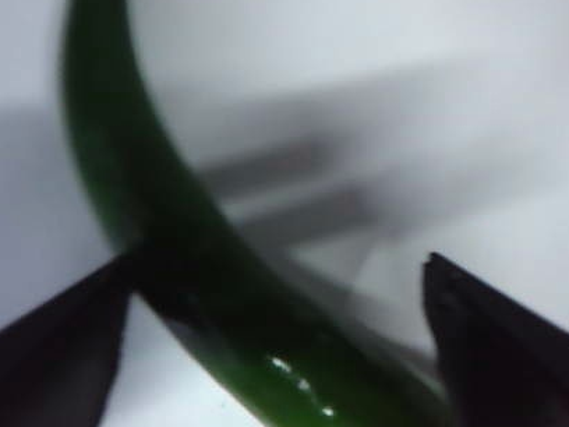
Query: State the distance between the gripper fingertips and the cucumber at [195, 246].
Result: around 0.9 in
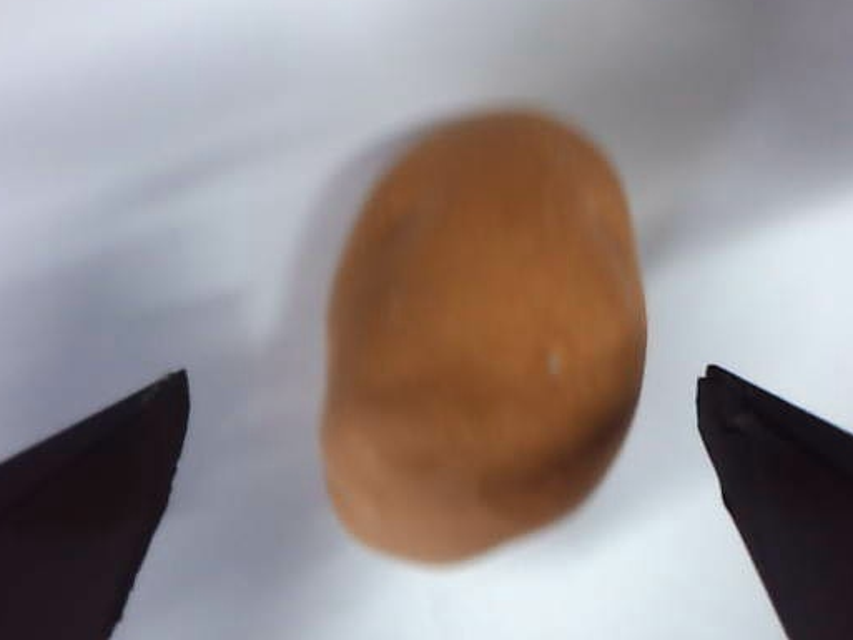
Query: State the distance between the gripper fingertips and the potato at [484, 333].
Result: around 0.6 in
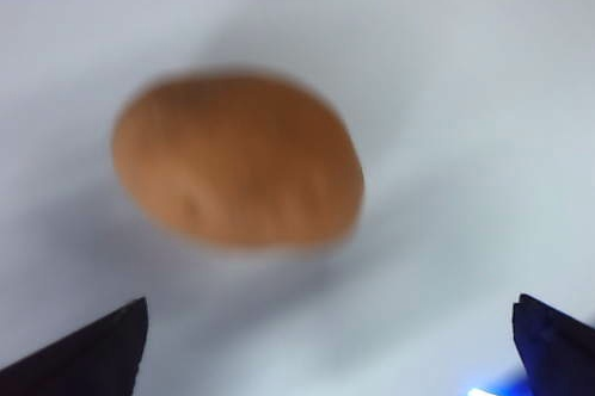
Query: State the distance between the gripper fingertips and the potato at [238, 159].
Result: around 2.4 in
